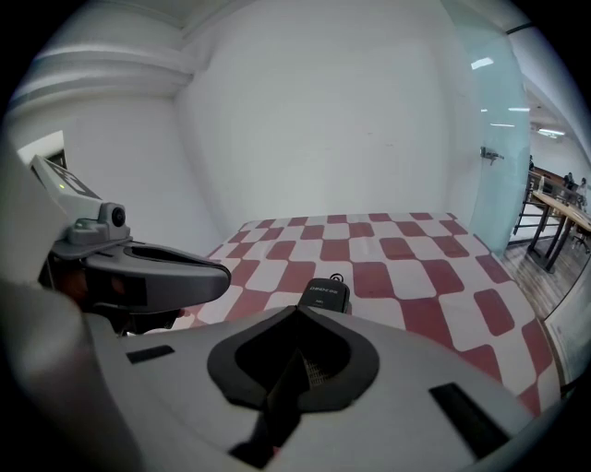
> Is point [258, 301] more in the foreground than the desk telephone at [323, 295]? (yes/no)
no
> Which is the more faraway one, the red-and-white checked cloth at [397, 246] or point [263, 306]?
red-and-white checked cloth at [397, 246]
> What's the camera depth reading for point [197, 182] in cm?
116.7
